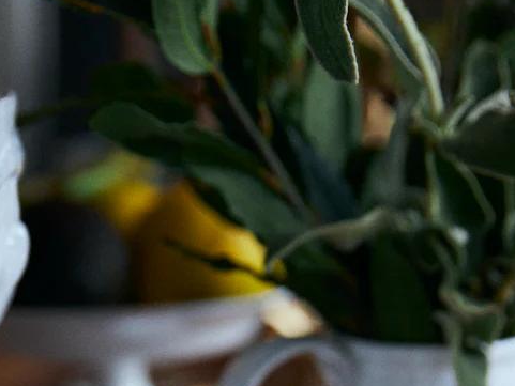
Depth of the green leaf located at [203, 166] from the viewer? About 29.1in.
How far is the surface at [192, 314] from where the picture was taken? About 38.2in.
Using depth, how far is the green leaf located at [203, 166] from the surface at [296, 273]? About 1.9in.
Using depth, how far is the surface at [192, 314] from the surface at [464, 10]? About 8.9in.
